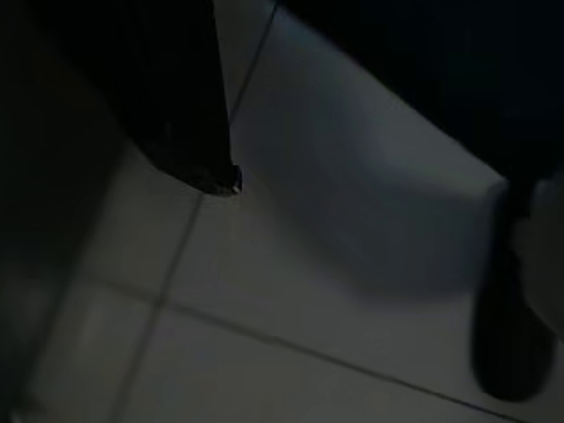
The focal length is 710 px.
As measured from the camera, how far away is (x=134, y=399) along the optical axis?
0.611m

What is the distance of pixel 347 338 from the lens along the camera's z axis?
59.2 cm

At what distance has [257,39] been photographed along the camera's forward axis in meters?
0.670

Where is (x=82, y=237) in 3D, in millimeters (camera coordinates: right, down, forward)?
(-164, 23, 620)

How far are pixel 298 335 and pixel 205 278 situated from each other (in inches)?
3.73

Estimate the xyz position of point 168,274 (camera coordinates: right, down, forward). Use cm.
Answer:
(-9.7, 5.6, 63.0)

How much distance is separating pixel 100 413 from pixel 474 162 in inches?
15.13

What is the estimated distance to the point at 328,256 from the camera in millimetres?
617

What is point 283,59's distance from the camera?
0.663 m

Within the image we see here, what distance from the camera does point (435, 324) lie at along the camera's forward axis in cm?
58.7

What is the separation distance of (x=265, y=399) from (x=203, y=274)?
12.0cm

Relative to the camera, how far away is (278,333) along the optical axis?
23.72 inches

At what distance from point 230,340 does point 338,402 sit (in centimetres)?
10.6

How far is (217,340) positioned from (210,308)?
0.029 meters

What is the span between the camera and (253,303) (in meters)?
0.611

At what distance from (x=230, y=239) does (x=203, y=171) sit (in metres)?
0.518

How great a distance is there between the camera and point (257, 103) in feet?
2.162

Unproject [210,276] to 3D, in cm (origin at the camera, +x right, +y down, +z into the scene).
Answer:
(-6.0, 5.7, 62.4)
